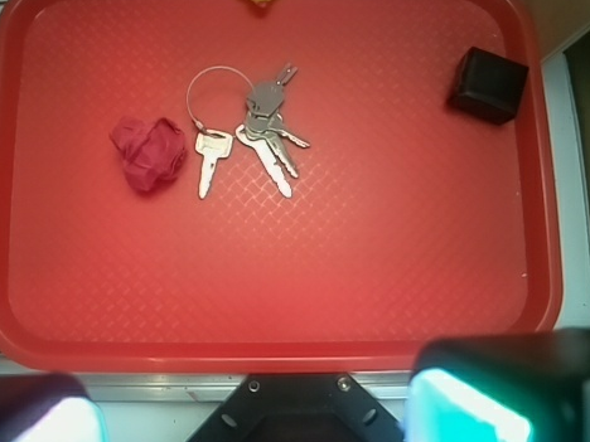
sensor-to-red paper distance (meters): 0.268
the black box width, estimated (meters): 0.050
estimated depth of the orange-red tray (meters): 0.292
